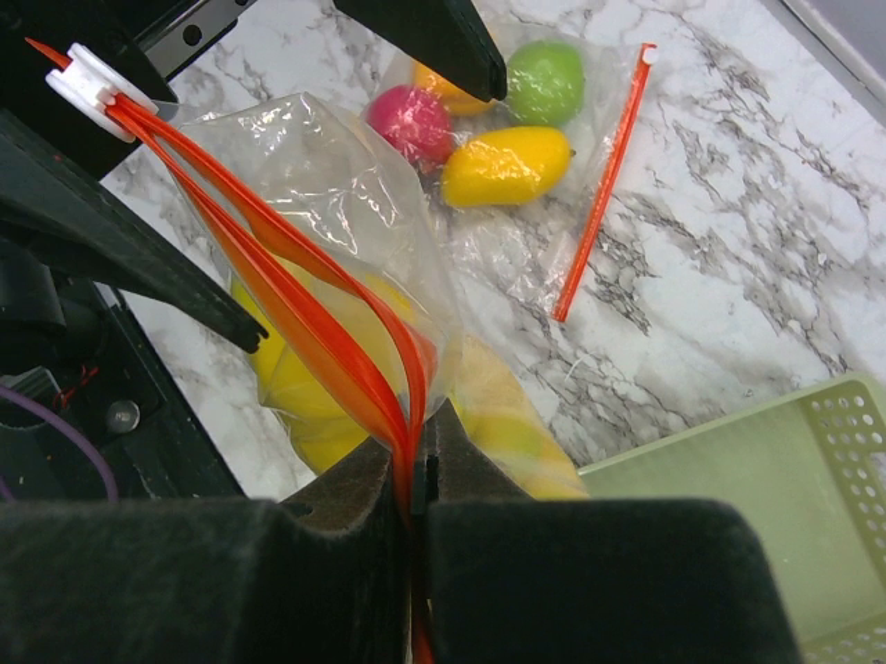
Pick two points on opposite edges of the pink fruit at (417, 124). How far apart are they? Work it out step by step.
Real span ≈ 7.6 cm
Edge pixels: (384, 93), (450, 154)
Apparent span = √((450 - 384)² + (154 - 93)²) = 90 px
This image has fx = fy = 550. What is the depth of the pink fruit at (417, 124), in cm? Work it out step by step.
Depth = focal length × real span / apparent span = 550 × 7.6 / 90 = 46.4 cm
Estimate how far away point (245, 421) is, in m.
0.49
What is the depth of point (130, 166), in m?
0.54
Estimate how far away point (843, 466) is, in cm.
45.1
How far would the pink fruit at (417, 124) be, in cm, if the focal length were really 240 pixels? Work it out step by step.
Depth = focal length × real span / apparent span = 240 × 7.6 / 90 = 20.3 cm
